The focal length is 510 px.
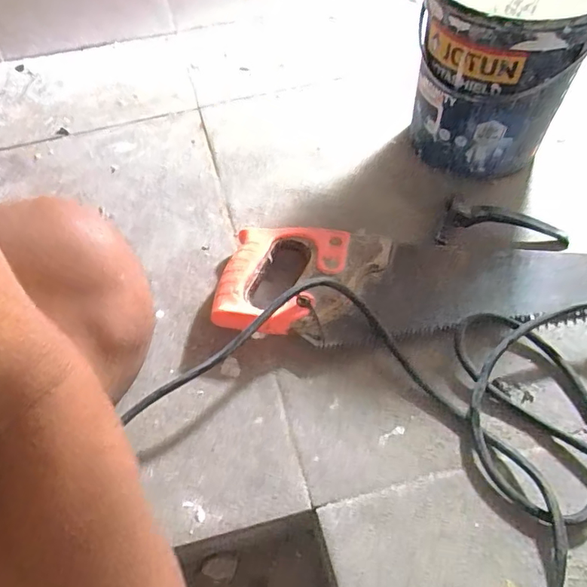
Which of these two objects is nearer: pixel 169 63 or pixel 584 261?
pixel 584 261

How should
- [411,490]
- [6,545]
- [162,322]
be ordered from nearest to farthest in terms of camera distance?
1. [6,545]
2. [411,490]
3. [162,322]

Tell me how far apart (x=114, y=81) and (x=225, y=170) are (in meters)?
0.252

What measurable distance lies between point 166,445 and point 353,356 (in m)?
0.171

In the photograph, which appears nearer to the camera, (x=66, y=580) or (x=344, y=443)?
(x=66, y=580)

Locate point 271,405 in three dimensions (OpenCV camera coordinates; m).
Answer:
(-0.019, 0.092, 0.415)

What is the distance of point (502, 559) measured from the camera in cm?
34.9

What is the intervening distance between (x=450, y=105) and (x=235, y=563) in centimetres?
46.9

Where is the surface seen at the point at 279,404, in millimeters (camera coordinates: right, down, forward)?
(-12, 91, 416)

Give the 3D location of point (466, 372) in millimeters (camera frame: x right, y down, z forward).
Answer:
(141, 65, 423)

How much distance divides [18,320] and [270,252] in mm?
282

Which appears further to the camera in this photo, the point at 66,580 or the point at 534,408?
the point at 534,408

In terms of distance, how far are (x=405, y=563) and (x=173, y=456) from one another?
0.602 feet

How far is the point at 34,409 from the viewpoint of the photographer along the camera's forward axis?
22.0 cm

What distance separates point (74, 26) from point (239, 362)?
69.8 centimetres

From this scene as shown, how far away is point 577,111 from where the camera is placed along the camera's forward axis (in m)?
0.557

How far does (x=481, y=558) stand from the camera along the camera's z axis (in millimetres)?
350

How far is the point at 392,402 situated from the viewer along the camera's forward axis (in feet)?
1.360

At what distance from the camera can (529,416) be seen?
0.403m

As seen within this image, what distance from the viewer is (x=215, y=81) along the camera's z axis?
2.190 ft

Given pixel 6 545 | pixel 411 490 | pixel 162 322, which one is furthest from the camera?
pixel 162 322

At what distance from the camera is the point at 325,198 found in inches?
21.66

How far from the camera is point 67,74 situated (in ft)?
2.304
